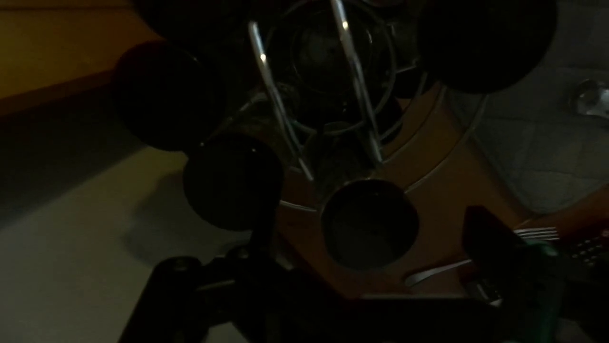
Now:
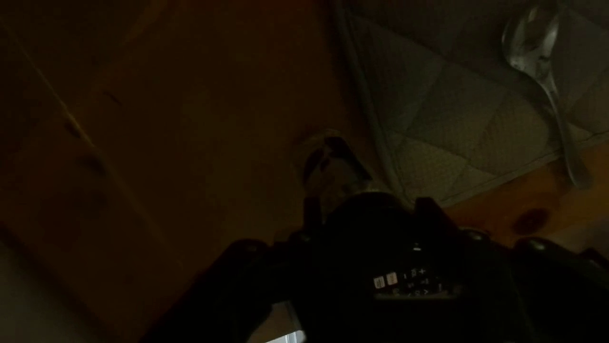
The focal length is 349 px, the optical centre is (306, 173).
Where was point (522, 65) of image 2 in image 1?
[591, 113]
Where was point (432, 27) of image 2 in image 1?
[521, 109]
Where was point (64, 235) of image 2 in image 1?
[331, 260]
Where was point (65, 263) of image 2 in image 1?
[332, 276]
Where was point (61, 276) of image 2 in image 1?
[330, 284]
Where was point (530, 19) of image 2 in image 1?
[585, 90]
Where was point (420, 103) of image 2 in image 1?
[526, 149]
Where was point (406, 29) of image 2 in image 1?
[504, 115]
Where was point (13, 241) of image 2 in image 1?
[305, 268]
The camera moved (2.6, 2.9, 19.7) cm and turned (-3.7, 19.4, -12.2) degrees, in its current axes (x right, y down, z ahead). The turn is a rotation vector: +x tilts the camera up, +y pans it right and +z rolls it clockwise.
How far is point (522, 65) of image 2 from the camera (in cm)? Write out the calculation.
Match in image 1: (591, 113)
Lens distortion: small
Without the rotation = (591, 113) rotated by (3.7, -19.4, 12.2) degrees = (441, 143)
Shift in x = 441 − 522 = -81 px
Pixels from centre = 441 − 306 = 135 px
Depth = (focal length × move right − pixels from centre × move ahead) / shift = (349 × 2.6 − 135 × 19.7) / (-81) = (907.4 − 2659.5) / (-81) = -1752.1 / (-81) = 21.6 cm
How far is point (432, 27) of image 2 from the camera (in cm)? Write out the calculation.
Match in image 1: (521, 109)
Lens distortion: small
Without the rotation = (521, 109) rotated by (3.7, -19.4, 12.2) degrees = (393, 125)
Shift in y = 125 − 27 = 98 px
Pixels from centre = 125 − 173 = -48 px
Depth = (focal length × move down − pixels from centre × move ahead) / shift = (349 × 2.9 − (-48) × 19.7) / 98 = (1012.1 − (-945.6)) / 98 = 1957.7 / 98 = 20.0 cm
